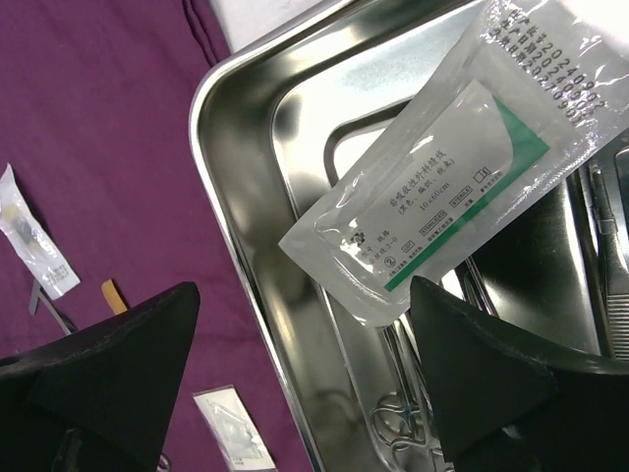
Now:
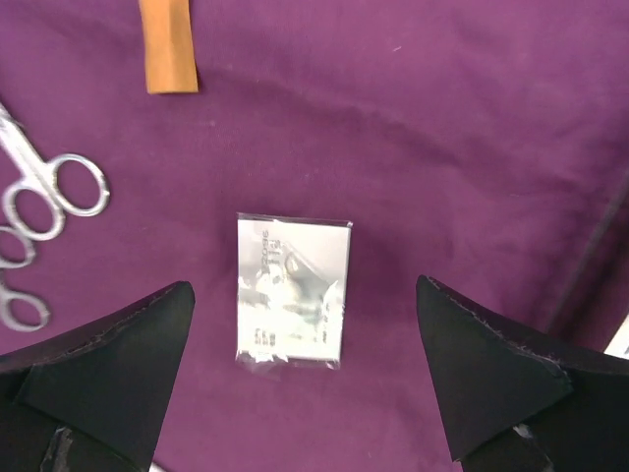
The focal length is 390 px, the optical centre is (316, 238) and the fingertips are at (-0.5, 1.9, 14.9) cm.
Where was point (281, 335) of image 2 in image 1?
[243, 458]
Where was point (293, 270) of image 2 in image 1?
[225, 417]
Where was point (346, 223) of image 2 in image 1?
[230, 386]
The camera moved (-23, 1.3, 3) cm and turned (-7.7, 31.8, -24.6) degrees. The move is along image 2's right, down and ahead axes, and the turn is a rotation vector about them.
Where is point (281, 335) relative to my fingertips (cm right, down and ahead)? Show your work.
In image 1: (243, 458)
Lens distortion: small
With the camera's turn undone = (243, 458) rotated by (7.7, -31.8, 24.6) degrees = (-136, 345)
Shift in x = -136 − 281 = -417 px
Pixels from centre = -136 − 316 = -452 px
Depth = (focal length × move right − pixels from centre × move ahead) / shift = (390 × (-23) − (-452) × 3) / (-417) = (-8970 − (-1356)) / (-417) = -7614 / (-417) = 18.3 cm
Right of the camera = (x − centre x) × depth / focal length = (281 − 316) × 18.3 / 390 = -1.6 cm
Down from the camera = (y − centre y) × depth / focal length = (335 − 238) × 18.3 / 390 = 4.6 cm
Offset = (right, down, depth) − fingertips = (-1.6, 4.6, 18.3) − (-0.5, 1.9, 14.9) = (-1.1, 2.7, 3.4) cm
Is that point where the fingertips would close? no
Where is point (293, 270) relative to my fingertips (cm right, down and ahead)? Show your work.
In image 1: (225, 417)
Lens distortion: small
With the camera's turn undone = (225, 417) rotated by (7.7, -31.8, 24.6) degrees = (-146, 288)
Shift in x = -146 − 293 = -439 px
Pixels from centre = -146 − 316 = -462 px
Depth = (focal length × move right − pixels from centre × move ahead) / shift = (390 × (-23) − (-462) × 3) / (-439) = (-8970 − (-1386)) / (-439) = -7584 / (-439) = 17.3 cm
Right of the camera = (x − centre x) × depth / focal length = (293 − 316) × 17.3 / 390 = -1.0 cm
Down from the camera = (y − centre y) × depth / focal length = (270 − 238) × 17.3 / 390 = 1.4 cm
Offset = (right, down, depth) − fingertips = (-1.0, 1.4, 17.3) − (-0.5, 1.9, 14.9) = (-0.5, -0.5, 2.4) cm
Is that point where the fingertips would close? no
